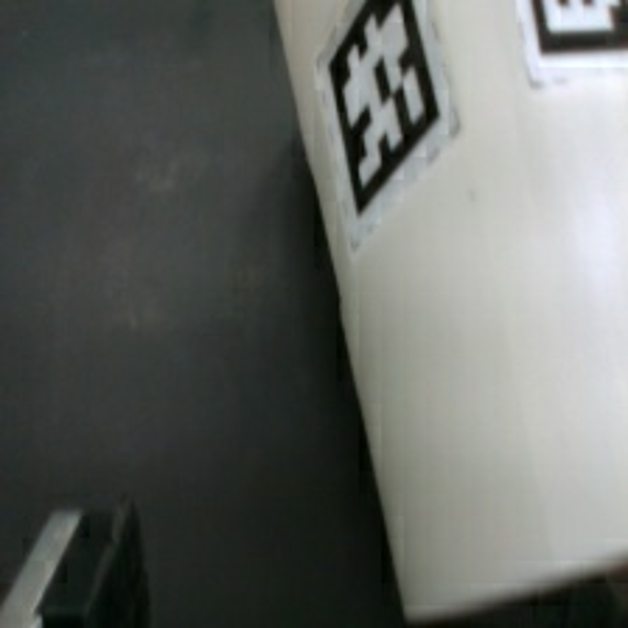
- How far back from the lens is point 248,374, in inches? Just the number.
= 5.0
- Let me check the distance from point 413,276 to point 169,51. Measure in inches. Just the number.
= 4.8
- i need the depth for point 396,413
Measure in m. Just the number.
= 0.080
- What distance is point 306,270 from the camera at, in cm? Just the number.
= 13.9
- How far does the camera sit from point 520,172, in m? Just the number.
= 0.068
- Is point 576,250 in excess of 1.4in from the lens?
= yes
